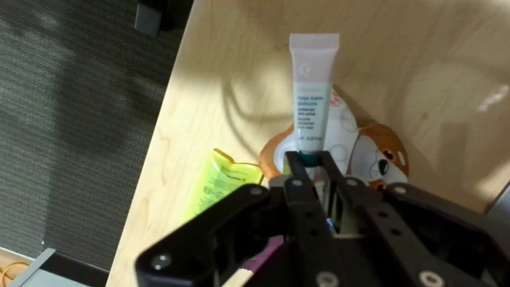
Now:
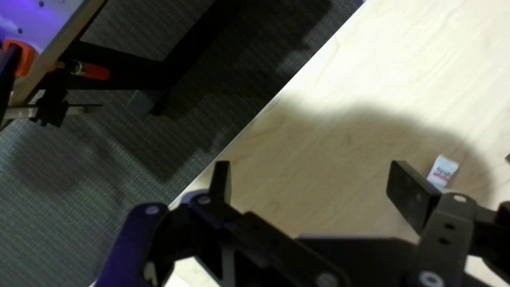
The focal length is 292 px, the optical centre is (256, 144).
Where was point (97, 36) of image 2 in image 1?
out of view
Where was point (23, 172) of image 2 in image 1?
[74, 142]
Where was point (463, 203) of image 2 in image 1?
on the gripper
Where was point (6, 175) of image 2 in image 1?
[61, 151]
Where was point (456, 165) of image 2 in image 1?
out of view
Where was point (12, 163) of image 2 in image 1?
[60, 138]
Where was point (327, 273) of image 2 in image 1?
on the gripper
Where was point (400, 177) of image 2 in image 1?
on the gripper
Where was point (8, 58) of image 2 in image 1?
out of view
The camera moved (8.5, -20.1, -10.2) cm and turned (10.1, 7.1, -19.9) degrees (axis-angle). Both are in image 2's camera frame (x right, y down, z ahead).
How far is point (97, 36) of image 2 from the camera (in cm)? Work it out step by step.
Match in image 1: out of view, so can't triangulate
Depth by eye ~ 111.0 cm
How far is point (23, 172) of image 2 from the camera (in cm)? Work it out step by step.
Match in image 1: (74, 142)
Lens distortion: small
With the camera's turn undone = (74, 142) rotated by (-10.1, -7.1, 19.9) degrees = (25, 121)
Shift in y = 121 - 172 = -51 px
Pixels from centre = 121 - 144 = -23 px
Depth = (focal length * move down - pixels from centre * move ahead) / shift = (292 * (-20.1) - (-23) * (-10.2)) / (-51) = (-5869.2 - 234.6) / (-51) = -6103.8 / (-51) = 119.7 cm
